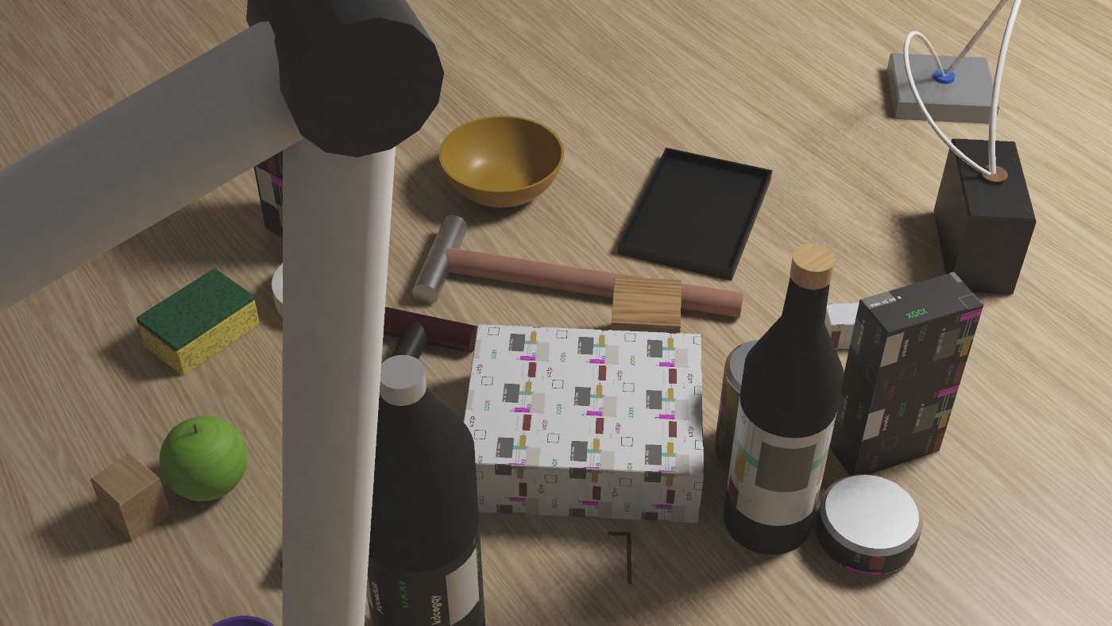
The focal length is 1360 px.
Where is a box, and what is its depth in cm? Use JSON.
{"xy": [587, 423], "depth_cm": 116.3}
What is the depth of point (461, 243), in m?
1.417
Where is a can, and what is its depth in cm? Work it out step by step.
Location: (869, 524)
Opposite edges: (818, 512), (919, 537)
Span in pixels = √((919 - 818)² + (537 - 512)²) = 104 px
Actual span ≈ 8.3 cm
Depth = focal length × actual span / span in pixels = 1360 × 8.3 / 104 = 108.5 cm
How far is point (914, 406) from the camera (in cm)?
116.1
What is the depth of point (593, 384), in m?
1.196
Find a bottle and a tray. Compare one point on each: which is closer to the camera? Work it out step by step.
Bottle: pixel (785, 415), depth ≈ 102.6 cm
Tray: pixel (696, 214), depth ≈ 146.2 cm
Depths: 102.6 < 146.2
Closer: bottle
